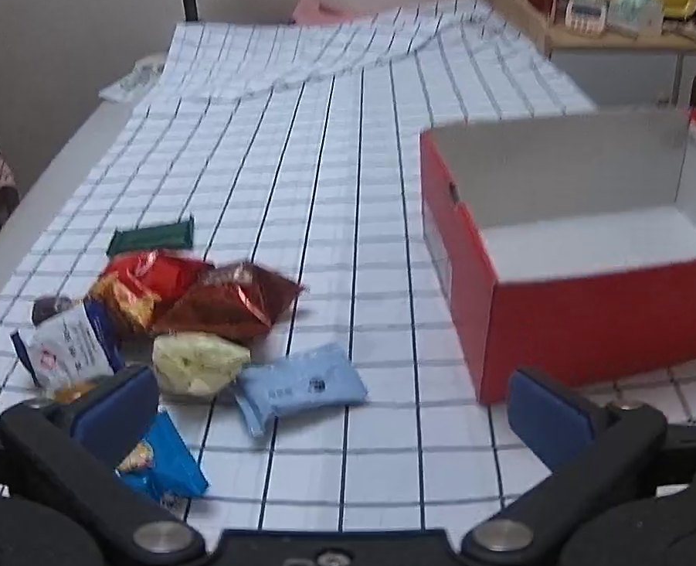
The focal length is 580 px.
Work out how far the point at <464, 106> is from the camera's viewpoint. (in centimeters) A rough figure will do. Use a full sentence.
From the lens, the point at <464, 106> is about 77 cm away.
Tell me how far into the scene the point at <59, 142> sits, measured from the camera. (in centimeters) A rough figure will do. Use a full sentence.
The estimated depth of the point at <59, 142> from the camera is 130 cm.
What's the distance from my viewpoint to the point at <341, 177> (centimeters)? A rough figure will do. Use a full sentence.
The camera sees the point at <341, 177> at a depth of 64 cm.
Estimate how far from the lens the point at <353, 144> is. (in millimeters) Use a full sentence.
In this image, the depth of the point at <353, 144> is roughly 705 mm.
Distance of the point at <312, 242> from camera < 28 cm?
Nope
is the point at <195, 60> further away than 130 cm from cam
Nope
